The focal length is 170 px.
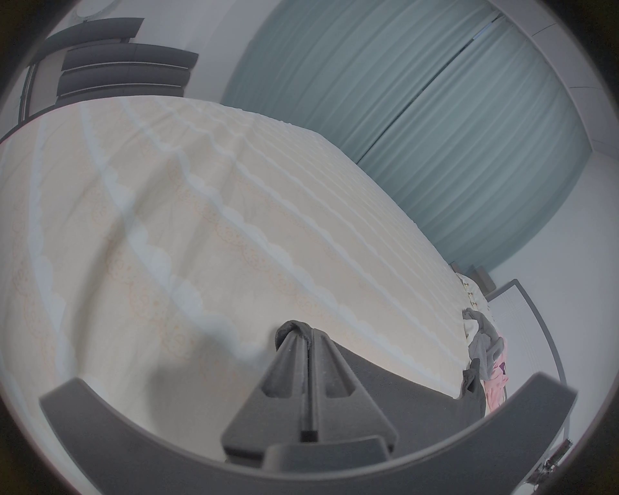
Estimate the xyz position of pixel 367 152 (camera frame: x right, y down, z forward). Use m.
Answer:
(0.474, -0.764, 1.208)

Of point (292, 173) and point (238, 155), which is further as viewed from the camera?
point (292, 173)

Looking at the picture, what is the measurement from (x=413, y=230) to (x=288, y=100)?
1535 mm

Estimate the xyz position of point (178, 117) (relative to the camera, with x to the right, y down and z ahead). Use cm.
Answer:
(-22.3, -22.2, 19.5)

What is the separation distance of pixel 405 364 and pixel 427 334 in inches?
4.53

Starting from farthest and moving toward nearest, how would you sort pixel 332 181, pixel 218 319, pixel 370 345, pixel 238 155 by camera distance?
1. pixel 332 181
2. pixel 238 155
3. pixel 370 345
4. pixel 218 319

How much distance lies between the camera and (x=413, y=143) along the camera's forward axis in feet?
3.384

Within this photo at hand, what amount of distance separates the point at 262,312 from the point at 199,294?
0.044 meters

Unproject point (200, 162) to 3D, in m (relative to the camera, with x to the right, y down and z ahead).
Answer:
(-0.125, -0.097, 0.160)

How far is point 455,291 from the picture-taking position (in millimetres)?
626

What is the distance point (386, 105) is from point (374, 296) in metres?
1.482

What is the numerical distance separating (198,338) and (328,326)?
9.9 centimetres

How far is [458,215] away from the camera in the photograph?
3.650ft

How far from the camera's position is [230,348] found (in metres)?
0.083

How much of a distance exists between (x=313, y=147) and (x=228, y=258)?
602 mm

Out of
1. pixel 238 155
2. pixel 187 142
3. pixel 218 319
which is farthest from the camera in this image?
pixel 238 155

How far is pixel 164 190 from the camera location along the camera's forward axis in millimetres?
112

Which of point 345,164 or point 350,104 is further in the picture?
point 350,104

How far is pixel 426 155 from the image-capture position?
102.9cm

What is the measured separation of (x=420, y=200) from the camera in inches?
47.24

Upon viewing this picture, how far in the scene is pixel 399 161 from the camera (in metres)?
1.138

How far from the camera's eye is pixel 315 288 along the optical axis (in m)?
0.152

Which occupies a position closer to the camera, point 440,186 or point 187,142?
point 187,142
